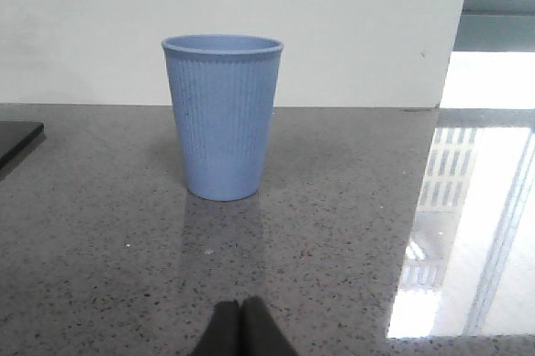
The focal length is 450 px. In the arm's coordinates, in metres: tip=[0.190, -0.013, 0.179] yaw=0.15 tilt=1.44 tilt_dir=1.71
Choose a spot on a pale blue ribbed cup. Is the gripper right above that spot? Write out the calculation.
Pale blue ribbed cup: pixel (220, 115)
Going straight down, the gripper lands: below the picture
Error right in the picture ≈ -0.015 m
Error up in the picture ≈ 0.198 m
Picture right, in the arm's axes = (cos(yaw), sin(yaw)) = (cos(0.15), sin(0.15)) = (0.989, 0.149)
Picture up, in the arm's axes = (-sin(yaw), cos(yaw)) = (-0.149, 0.989)
Move = error right × picture right + error up × picture up = -0.015 × (0.989, 0.149) + 0.198 × (-0.149, 0.989) = (-0.044, 0.194) m
Goal = tip + move = (0.190, -0.013) + (-0.044, 0.194) = (0.146, 0.181) m
Distance to move = √((-0.044)² + 0.194²) = 0.199 m
Lined up (within 0.02 m)? 0.199 ≥ 0.02, so no
